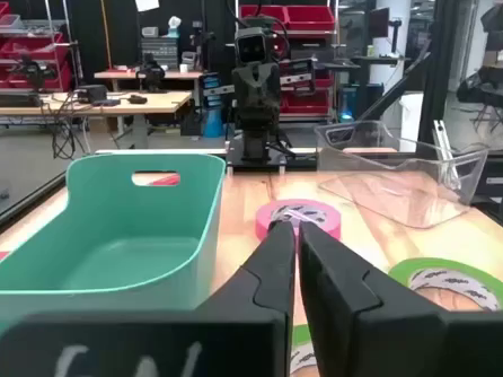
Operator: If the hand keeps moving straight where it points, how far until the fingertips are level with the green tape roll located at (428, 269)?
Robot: 0.237 m
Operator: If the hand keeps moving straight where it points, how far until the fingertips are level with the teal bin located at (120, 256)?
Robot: 0.287 m
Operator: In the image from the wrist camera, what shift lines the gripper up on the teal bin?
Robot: left: 0.188 m; down: 0.187 m
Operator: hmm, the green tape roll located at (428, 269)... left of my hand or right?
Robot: right
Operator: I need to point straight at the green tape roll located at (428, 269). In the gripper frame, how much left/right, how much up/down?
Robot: right: 0.164 m; down: 0.170 m
